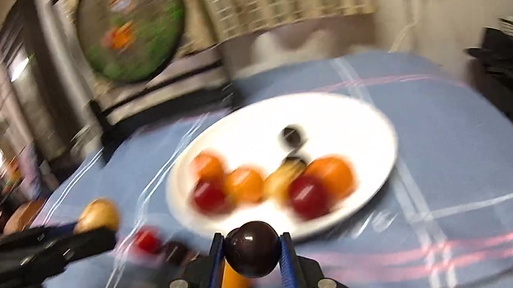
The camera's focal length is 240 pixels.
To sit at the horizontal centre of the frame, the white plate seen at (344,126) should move left.
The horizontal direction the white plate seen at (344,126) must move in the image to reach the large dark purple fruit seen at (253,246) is left.
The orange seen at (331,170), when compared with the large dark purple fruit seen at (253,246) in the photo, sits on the right.
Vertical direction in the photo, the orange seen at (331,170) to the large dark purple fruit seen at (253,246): down.
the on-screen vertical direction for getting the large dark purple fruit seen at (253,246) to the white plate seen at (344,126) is up
